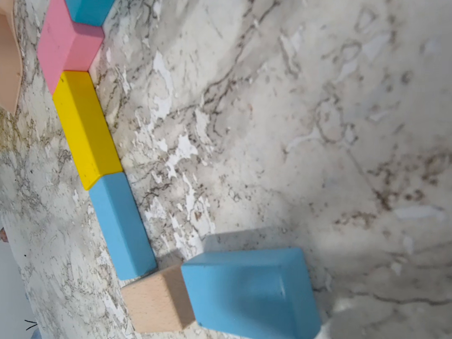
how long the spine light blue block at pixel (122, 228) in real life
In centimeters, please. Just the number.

5.7

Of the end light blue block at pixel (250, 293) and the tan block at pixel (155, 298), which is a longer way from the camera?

tan block

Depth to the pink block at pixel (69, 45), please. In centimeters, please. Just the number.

14.6

